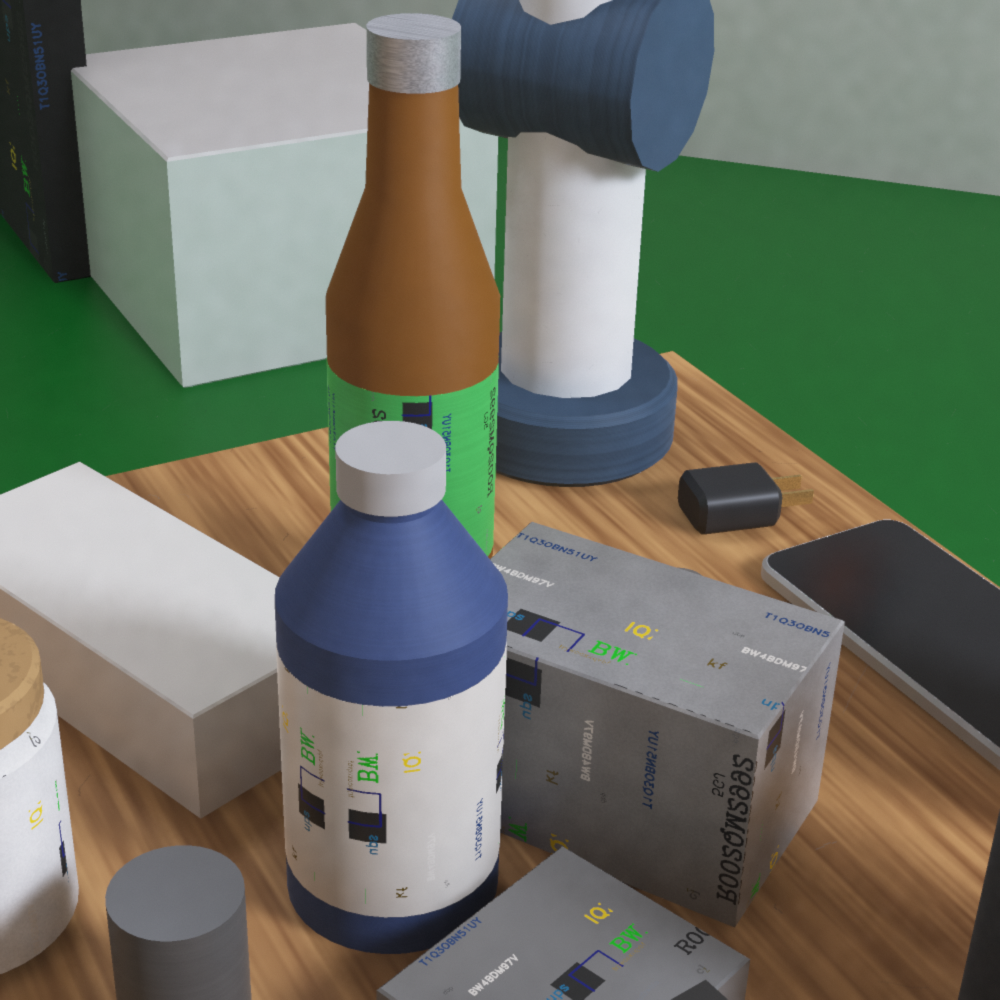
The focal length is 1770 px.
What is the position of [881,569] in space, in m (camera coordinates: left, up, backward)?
(-0.152, -0.028, -0.708)

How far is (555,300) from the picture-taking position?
2.457 feet

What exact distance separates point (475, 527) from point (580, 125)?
175mm

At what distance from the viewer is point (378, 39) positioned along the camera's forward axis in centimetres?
55.2

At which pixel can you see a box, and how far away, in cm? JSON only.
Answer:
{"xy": [659, 719], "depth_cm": 52.2}

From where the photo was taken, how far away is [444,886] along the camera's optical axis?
0.52 meters

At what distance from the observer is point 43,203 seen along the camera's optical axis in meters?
2.76

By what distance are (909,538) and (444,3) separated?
9.424ft

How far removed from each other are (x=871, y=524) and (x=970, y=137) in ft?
8.84

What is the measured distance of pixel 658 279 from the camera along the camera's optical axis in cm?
290.6

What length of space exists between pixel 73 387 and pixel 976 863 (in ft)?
6.91

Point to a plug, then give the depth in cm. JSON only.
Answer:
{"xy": [737, 497], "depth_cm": 73.5}

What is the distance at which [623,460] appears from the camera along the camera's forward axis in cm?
77.0

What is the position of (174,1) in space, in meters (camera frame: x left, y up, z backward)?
(0.658, 1.007, -3.582)

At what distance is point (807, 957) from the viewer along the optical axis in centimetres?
53.4

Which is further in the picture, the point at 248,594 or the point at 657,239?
the point at 657,239

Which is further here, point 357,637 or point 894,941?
point 894,941

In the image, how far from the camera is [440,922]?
0.53 meters

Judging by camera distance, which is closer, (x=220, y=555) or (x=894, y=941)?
(x=894, y=941)
